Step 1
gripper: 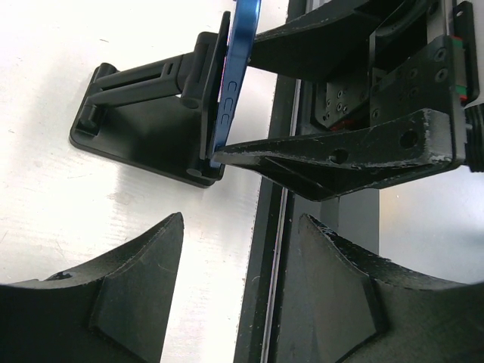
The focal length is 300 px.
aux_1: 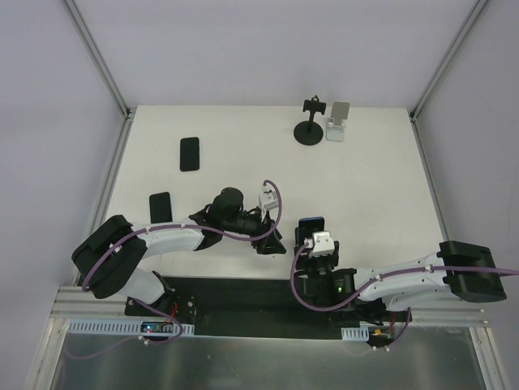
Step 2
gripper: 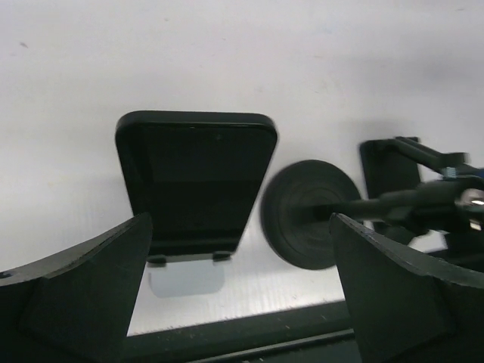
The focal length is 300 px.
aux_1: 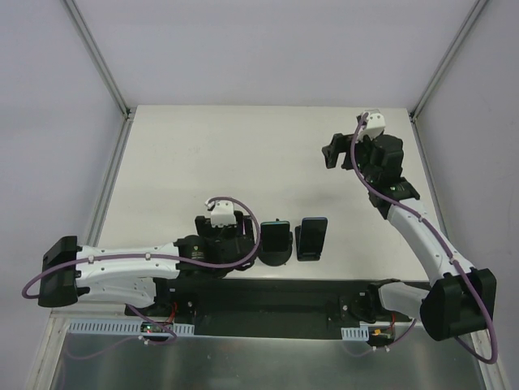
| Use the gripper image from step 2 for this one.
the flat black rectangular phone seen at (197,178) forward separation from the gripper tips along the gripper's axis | 2.2 centimeters |
